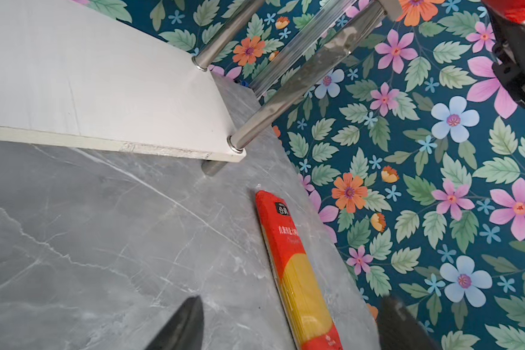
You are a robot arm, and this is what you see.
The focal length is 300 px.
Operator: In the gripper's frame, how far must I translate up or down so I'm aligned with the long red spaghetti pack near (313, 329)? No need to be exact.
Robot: Shift 31 cm down.
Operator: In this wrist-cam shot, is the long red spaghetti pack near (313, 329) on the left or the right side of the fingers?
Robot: Pretty sure it's right.
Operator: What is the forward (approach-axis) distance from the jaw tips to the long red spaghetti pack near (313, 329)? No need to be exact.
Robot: Approx. 19 cm.
